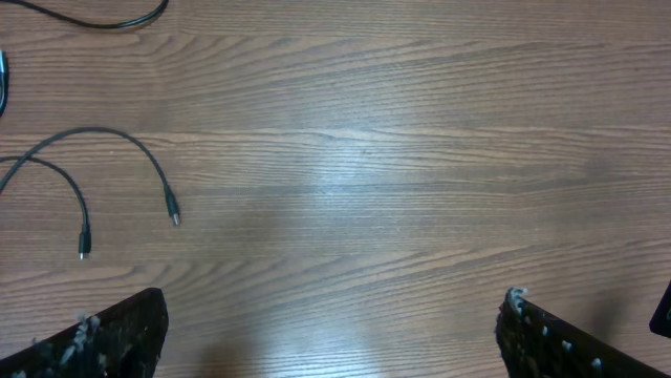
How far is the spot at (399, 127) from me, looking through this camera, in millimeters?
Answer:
451
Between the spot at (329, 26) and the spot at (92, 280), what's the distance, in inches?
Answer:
17.0
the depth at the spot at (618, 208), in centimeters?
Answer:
48.2
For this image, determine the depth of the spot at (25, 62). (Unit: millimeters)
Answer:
404
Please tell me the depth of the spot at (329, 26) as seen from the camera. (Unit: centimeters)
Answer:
44.5
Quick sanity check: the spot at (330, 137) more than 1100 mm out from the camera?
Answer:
No.
